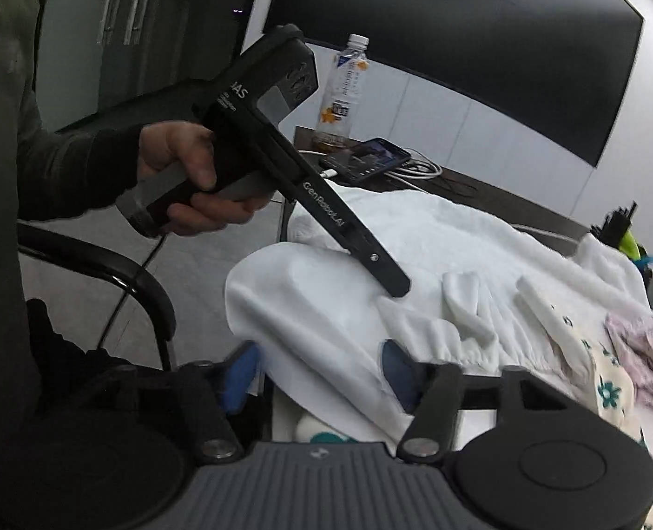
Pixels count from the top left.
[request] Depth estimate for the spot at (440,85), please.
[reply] 169.6cm.
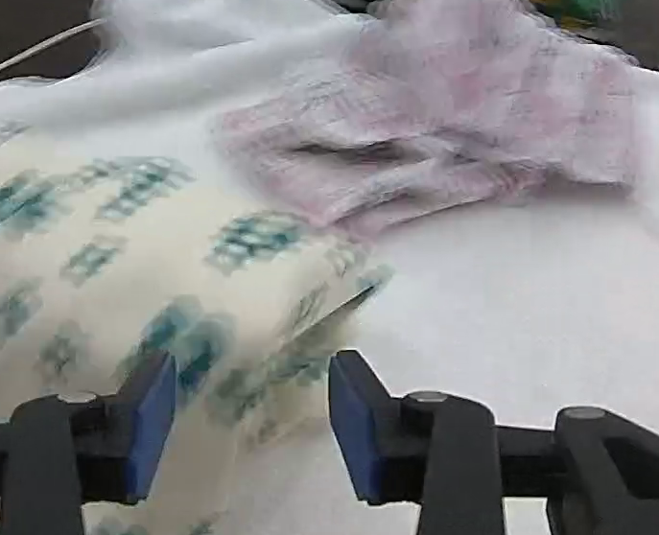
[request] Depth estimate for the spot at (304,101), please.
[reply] 40.7cm.
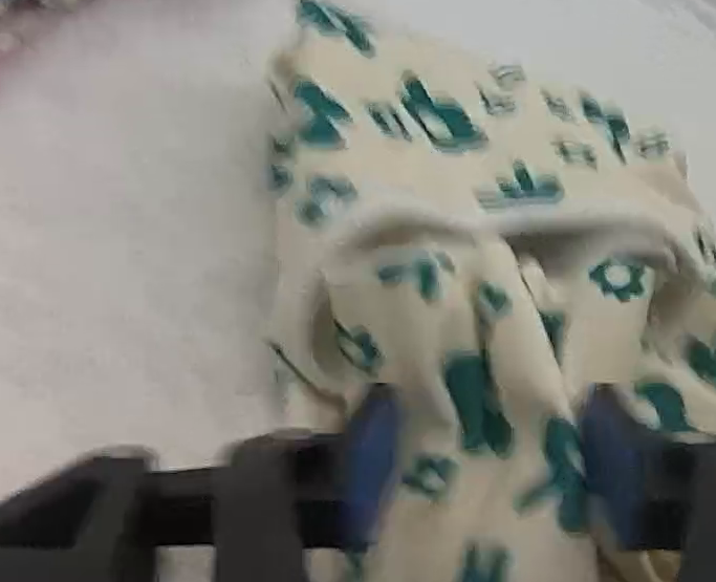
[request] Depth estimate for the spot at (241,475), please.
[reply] 9.6cm.
